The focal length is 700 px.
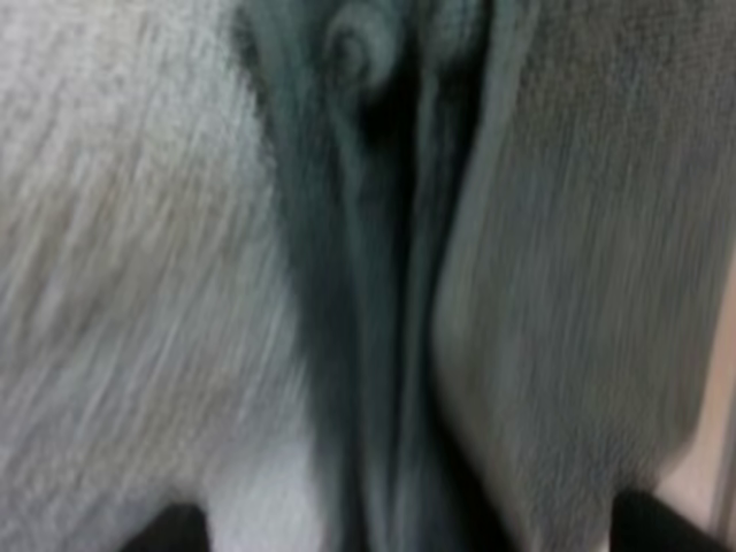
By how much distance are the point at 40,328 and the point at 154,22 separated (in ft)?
0.129

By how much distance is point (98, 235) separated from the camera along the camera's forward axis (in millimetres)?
88

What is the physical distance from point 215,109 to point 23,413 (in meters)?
0.046

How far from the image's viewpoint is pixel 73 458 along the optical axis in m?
0.095

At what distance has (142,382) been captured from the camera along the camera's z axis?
0.099 metres

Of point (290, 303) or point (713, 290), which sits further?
point (713, 290)

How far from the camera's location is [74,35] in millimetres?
78

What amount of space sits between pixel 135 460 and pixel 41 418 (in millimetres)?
18

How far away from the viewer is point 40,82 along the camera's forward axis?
77 millimetres

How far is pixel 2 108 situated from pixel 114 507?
5.8 centimetres

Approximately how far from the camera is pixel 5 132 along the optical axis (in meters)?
0.076

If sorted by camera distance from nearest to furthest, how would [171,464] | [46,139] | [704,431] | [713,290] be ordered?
[46,139], [171,464], [713,290], [704,431]

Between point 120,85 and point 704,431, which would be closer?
point 120,85

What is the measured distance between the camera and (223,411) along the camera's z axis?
0.369ft

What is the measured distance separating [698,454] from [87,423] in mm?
337

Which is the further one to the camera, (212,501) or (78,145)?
(212,501)

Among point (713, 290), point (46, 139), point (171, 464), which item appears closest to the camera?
point (46, 139)

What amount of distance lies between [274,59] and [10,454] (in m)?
0.063

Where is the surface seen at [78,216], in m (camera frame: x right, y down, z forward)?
(-0.037, -0.009, 0.085)

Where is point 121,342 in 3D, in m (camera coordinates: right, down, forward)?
(-0.035, 0.007, 0.095)

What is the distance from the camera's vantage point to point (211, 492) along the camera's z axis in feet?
0.382

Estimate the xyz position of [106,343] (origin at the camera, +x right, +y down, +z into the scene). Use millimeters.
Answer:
(-37, 7, 93)

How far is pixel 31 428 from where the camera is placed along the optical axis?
0.288ft
